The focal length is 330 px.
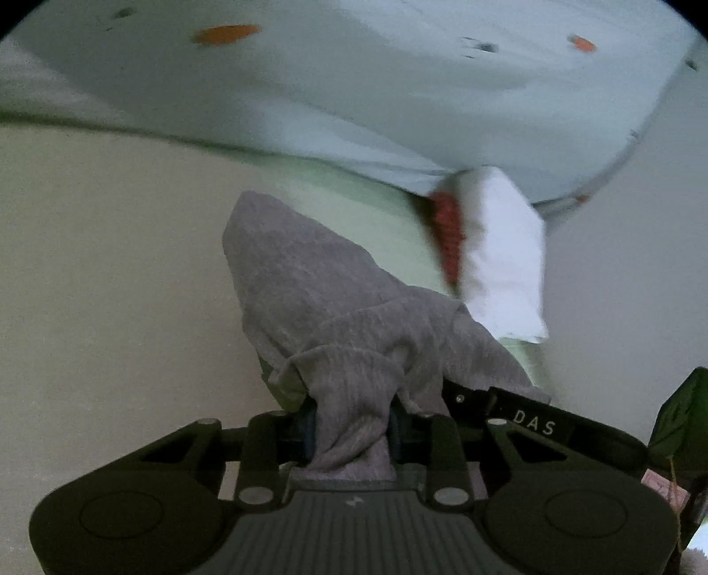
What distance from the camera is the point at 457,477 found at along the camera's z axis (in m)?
0.07

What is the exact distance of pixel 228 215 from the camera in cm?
29.3

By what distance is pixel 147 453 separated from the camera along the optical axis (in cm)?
7.1

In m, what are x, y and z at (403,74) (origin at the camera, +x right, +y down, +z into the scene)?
(0.060, -0.288, 0.301)

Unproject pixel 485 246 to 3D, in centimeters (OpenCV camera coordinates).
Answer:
(20.2, -11.5, 46.4)

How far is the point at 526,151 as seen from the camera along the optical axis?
17.85 inches

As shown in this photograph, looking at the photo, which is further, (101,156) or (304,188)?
(304,188)

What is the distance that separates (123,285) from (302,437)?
183 mm

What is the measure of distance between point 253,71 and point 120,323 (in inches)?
11.47

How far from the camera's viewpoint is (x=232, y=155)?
1.139 ft

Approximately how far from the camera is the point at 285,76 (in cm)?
28.8

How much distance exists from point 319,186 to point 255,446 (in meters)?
0.41

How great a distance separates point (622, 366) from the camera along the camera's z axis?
47.0cm

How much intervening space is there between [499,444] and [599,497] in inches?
1.32

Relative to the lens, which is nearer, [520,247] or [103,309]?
[103,309]

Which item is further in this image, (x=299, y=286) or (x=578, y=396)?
(x=578, y=396)

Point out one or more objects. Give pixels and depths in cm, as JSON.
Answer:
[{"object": "green checked sheet", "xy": [347, 203], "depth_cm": 44.8}, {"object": "grey knit garment", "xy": [319, 291], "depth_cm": 13.2}]

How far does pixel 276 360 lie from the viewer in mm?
129
